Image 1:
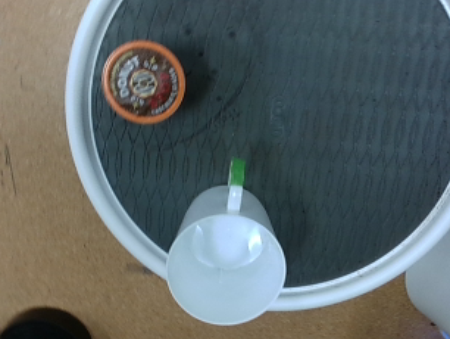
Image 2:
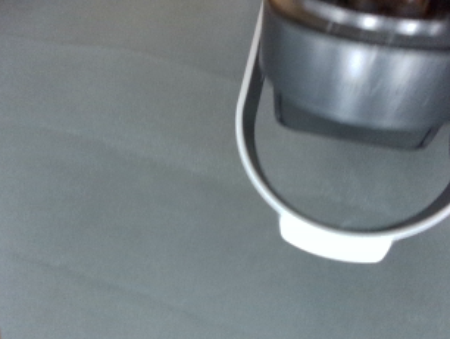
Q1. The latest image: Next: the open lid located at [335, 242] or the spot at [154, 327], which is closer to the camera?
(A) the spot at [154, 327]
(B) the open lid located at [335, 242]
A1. B

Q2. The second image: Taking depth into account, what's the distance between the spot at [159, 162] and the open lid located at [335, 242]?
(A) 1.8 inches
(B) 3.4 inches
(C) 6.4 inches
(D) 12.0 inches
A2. D

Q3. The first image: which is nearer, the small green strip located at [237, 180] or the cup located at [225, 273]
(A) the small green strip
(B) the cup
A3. A

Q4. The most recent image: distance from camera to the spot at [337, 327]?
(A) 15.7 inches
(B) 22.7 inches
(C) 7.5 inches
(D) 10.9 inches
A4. A

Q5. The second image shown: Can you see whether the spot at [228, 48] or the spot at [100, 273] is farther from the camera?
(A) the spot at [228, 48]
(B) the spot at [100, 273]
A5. A

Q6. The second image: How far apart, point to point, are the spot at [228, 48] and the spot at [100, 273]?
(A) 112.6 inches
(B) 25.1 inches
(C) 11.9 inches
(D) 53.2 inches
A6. C

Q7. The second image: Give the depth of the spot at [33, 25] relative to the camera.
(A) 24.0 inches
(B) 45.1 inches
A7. A

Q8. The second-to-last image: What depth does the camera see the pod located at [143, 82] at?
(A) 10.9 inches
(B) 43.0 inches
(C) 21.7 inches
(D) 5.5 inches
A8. A

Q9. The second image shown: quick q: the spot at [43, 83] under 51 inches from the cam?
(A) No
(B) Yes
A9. B

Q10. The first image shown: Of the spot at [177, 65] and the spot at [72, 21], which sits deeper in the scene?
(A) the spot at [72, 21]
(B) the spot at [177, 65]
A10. A

